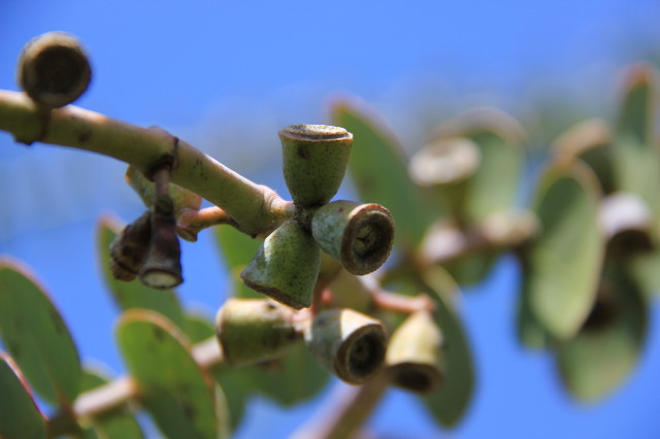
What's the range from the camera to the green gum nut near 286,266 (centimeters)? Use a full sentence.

The green gum nut near 286,266 is at a depth of 13.4 cm.

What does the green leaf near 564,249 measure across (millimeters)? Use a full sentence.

The real width of the green leaf near 564,249 is roughly 11 mm.

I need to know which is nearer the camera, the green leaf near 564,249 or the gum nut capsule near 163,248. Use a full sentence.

Weighing the green leaf near 564,249 against the gum nut capsule near 163,248 for camera distance, the nearer is the gum nut capsule.

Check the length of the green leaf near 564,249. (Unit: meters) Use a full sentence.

Measured end to end, the green leaf near 564,249 is approximately 0.028 m.

